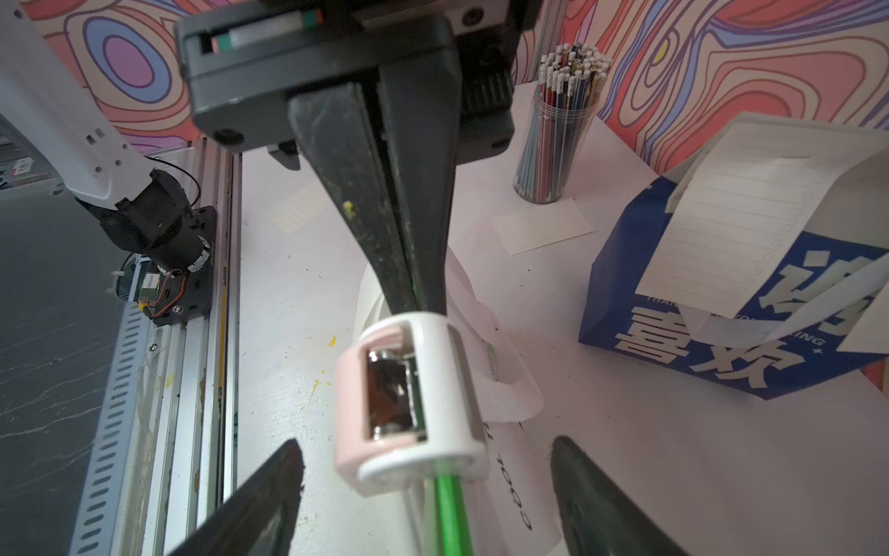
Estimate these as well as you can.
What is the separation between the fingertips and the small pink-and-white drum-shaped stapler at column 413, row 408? Approx. 26mm.
